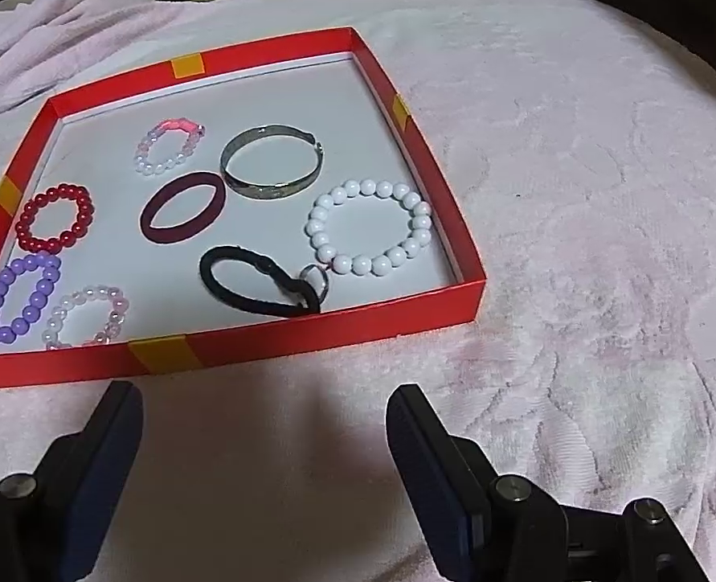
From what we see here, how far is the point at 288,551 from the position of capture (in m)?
0.164

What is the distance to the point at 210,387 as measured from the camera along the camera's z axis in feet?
0.673

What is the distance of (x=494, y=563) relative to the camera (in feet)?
0.234

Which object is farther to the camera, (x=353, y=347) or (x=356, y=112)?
(x=356, y=112)

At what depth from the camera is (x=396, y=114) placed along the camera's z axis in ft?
0.970

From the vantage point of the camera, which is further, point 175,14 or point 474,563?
point 175,14

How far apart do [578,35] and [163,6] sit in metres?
0.488

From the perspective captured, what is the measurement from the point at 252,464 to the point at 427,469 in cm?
11.4

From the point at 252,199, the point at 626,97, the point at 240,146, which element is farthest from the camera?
the point at 626,97

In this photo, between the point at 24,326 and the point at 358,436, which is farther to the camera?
the point at 24,326

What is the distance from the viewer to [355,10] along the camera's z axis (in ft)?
1.561

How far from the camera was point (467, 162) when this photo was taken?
0.299m

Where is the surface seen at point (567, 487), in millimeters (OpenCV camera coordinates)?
(87, 78, 176)

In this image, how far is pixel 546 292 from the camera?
238 mm

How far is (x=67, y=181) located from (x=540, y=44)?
43.4cm

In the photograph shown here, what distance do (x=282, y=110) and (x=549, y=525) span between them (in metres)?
0.318

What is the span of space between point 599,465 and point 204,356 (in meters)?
0.175

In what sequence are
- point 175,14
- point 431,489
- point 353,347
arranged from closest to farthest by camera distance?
point 431,489, point 353,347, point 175,14

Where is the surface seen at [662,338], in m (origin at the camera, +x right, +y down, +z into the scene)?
(0.158, 0.026, 0.219)

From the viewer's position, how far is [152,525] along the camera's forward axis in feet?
0.551

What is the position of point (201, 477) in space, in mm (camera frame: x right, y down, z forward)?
(-60, 76, 181)

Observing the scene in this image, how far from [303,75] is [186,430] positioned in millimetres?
284

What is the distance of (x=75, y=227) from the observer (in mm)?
259
